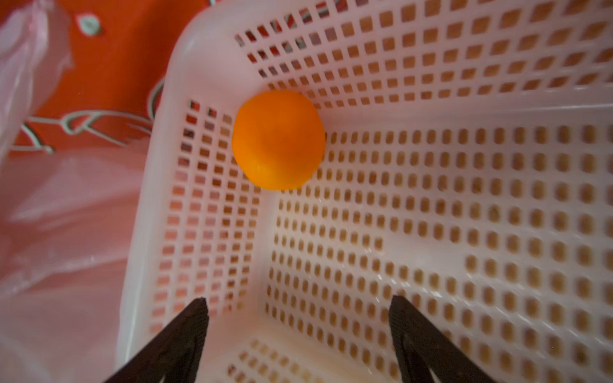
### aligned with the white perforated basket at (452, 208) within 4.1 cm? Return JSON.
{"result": false}

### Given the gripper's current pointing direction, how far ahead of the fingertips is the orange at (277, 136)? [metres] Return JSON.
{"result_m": 0.079}

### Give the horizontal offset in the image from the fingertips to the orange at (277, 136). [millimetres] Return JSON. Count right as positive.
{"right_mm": -16}

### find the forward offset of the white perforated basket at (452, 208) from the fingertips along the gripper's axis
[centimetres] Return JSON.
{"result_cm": 6.2}

